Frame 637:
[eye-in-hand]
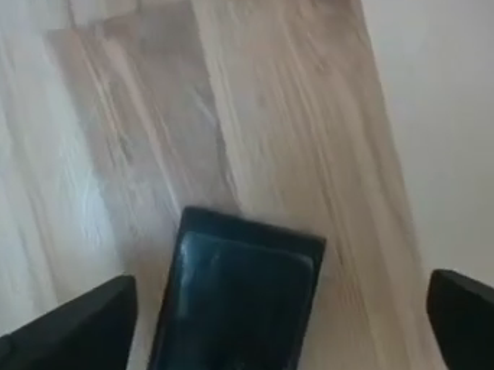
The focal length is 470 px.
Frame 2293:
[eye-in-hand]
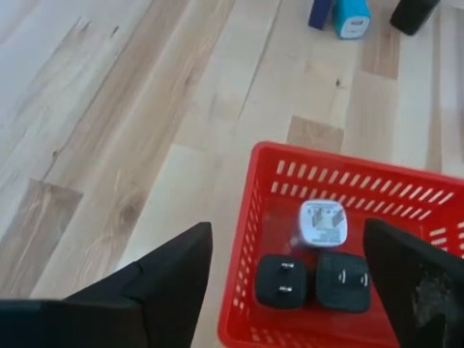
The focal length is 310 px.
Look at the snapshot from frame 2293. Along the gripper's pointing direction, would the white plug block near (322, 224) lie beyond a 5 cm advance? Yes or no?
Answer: Yes
